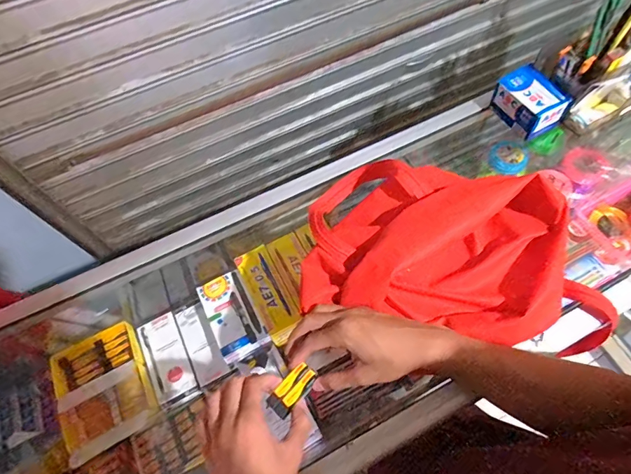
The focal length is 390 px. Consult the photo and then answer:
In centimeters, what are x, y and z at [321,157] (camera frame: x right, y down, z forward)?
(1.6, -22.3, 110.0)

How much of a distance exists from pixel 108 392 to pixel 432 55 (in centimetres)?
100.7

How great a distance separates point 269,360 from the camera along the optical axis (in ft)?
2.081

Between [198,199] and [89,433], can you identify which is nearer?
[89,433]

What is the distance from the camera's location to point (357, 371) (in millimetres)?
409

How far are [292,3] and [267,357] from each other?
24.54 inches

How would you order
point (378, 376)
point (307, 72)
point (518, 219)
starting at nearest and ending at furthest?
point (378, 376), point (518, 219), point (307, 72)

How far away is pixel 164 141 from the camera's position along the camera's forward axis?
0.831m

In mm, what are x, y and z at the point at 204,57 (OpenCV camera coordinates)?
(-203, -327, 722)

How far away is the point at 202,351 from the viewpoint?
670 millimetres

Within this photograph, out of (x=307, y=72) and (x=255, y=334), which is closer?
(x=255, y=334)

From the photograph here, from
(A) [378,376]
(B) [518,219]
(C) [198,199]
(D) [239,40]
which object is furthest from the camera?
(C) [198,199]

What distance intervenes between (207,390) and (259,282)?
19.5 centimetres

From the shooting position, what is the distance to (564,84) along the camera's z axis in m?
0.553

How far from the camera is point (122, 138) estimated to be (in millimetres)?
786

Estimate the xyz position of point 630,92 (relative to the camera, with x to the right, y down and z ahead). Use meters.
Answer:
(0.454, -0.208, 0.554)

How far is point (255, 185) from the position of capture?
3.538 feet

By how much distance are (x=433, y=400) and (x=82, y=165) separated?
76.4cm

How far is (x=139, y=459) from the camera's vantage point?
61.9 cm

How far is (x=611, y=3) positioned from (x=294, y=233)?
0.543 metres

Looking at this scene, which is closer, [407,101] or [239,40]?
[239,40]

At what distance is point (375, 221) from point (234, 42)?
46.8cm

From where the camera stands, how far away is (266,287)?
2.107ft
